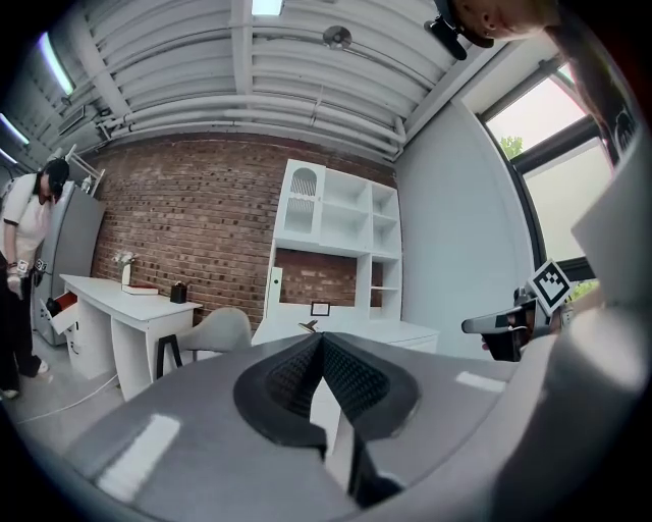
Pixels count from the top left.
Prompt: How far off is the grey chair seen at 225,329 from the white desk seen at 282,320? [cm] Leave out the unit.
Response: 35.4

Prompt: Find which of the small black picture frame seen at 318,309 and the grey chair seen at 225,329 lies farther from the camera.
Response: small black picture frame

